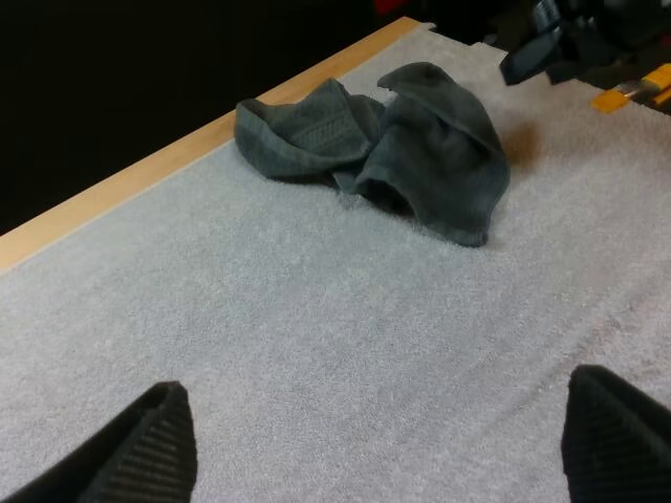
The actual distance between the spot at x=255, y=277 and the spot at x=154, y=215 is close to 14 cm.
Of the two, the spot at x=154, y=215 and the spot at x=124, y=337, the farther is the spot at x=154, y=215.
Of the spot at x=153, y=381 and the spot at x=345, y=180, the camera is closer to the spot at x=153, y=381.
